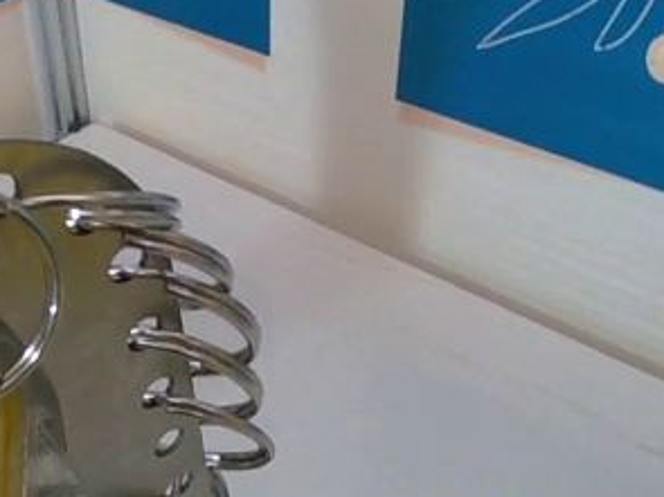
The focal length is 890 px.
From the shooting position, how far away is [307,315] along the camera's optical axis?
67.3cm

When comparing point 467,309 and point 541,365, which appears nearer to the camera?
point 541,365

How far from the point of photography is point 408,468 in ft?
1.84

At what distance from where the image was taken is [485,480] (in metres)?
0.56

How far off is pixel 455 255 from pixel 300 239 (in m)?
0.13

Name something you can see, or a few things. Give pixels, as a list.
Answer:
- keyring [109, 372]

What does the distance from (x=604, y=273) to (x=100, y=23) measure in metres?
0.53

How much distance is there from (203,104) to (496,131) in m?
0.30

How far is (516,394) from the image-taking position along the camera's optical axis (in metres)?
0.62

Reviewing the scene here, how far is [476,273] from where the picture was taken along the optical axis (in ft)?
2.35

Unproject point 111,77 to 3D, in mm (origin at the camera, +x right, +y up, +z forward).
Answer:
(-225, 175, 882)

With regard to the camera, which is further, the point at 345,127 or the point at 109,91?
the point at 109,91

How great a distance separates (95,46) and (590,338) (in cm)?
54.7

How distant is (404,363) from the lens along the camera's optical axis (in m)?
0.64

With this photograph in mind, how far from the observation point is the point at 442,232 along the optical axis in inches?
28.20

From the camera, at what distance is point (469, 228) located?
2.290ft

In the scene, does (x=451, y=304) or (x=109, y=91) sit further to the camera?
(x=109, y=91)

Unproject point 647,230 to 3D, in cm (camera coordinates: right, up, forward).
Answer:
(20.7, 1.2, 61.1)
